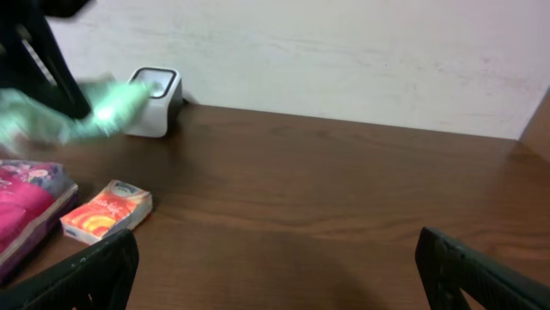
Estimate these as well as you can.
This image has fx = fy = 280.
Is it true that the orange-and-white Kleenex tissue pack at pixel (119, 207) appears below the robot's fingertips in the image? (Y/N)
N
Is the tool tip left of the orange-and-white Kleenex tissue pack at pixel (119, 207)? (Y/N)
N
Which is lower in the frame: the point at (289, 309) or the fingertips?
the point at (289, 309)
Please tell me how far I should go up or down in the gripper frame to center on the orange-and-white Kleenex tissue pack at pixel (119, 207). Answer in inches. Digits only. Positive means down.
4
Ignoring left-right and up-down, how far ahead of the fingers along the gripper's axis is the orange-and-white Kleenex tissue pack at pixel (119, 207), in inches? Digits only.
6
